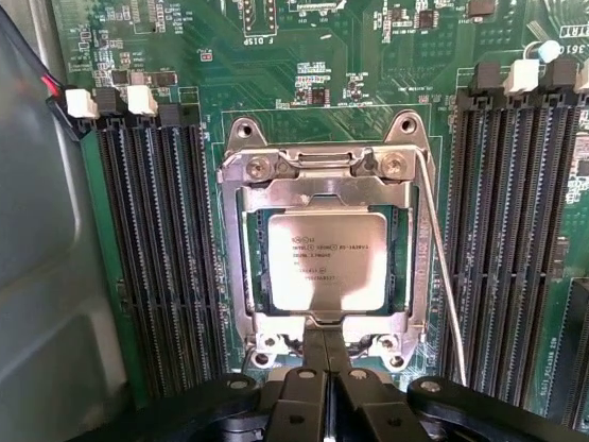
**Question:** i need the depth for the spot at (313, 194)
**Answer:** 15 cm

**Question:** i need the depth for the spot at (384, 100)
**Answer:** 14 cm

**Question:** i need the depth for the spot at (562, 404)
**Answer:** 16 cm

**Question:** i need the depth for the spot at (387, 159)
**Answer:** 14 cm

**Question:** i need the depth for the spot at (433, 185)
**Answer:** 15 cm

